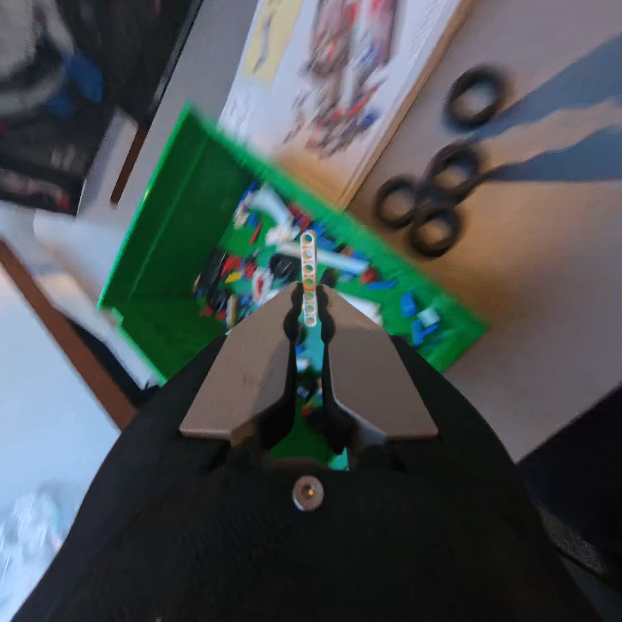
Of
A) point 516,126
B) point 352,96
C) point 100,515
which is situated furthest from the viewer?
point 352,96

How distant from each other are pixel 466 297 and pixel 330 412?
0.22 metres

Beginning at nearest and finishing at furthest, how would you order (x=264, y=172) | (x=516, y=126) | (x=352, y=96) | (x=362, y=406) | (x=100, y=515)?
1. (x=100, y=515)
2. (x=362, y=406)
3. (x=264, y=172)
4. (x=516, y=126)
5. (x=352, y=96)

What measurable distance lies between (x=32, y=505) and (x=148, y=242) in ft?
1.40

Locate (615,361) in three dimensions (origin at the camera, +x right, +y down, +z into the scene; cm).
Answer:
(24.1, 4.0, 20.7)

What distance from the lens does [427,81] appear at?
0.24 metres

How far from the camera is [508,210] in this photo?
225 mm

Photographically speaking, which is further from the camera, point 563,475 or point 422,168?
point 563,475

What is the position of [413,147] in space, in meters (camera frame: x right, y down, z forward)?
(0.097, -0.155, 0.247)

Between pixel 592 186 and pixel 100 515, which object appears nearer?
pixel 100 515

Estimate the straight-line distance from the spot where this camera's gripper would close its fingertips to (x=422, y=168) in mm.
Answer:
184

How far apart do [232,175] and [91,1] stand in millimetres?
265

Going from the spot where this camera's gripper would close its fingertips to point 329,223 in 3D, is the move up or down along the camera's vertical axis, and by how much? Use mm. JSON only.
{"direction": "up", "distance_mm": 55}

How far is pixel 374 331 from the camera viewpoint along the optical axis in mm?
97

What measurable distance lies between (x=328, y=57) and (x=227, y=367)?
31.3cm

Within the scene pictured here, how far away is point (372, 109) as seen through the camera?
24.1 centimetres

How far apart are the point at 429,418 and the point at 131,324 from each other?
298mm

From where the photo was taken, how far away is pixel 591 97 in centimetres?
20.0

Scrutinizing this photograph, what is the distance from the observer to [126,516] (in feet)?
0.16

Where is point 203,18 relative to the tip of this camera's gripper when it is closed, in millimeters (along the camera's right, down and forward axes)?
(-130, -338, 163)

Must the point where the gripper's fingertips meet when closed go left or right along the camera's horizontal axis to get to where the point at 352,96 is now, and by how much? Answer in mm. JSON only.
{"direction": "right", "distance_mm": 39}

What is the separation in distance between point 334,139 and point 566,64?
0.607 feet

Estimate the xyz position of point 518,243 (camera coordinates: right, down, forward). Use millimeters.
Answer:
(178, -58, 224)

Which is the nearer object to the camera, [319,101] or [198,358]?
[198,358]

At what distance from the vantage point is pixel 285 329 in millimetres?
100

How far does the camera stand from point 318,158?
0.27 metres

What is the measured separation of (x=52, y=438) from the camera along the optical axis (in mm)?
378
